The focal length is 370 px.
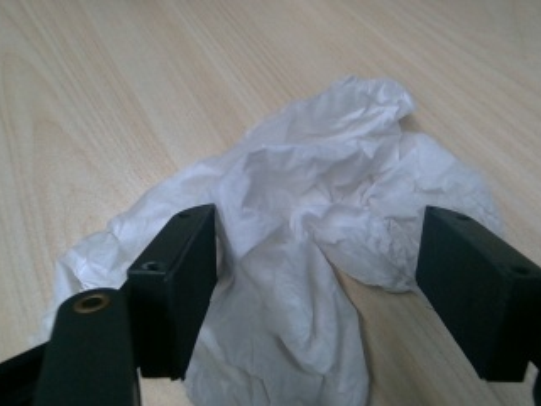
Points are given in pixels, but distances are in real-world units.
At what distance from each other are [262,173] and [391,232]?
3.6 centimetres

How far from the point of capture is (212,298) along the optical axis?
0.092 meters

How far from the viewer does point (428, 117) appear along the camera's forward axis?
126 mm

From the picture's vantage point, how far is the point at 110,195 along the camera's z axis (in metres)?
0.130

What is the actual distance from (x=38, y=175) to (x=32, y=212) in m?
0.015

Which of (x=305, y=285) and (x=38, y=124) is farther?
(x=38, y=124)

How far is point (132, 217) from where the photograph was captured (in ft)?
0.339

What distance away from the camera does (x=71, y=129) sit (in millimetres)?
143

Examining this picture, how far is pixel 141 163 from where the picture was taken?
134mm

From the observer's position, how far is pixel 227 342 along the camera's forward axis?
0.089 meters

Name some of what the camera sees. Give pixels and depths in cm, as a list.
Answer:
- tissue (305,220): 9.3 cm

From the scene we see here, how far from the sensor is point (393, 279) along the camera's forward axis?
9.5 centimetres

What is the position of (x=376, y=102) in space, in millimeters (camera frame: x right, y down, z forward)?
(30, -28, 102)

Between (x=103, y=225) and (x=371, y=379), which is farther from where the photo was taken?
(x=103, y=225)

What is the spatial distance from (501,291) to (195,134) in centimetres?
10.8

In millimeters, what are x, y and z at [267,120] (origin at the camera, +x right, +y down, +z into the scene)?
(-1, -23, 104)

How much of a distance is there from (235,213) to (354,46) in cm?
9.2

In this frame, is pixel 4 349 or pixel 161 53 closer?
pixel 4 349
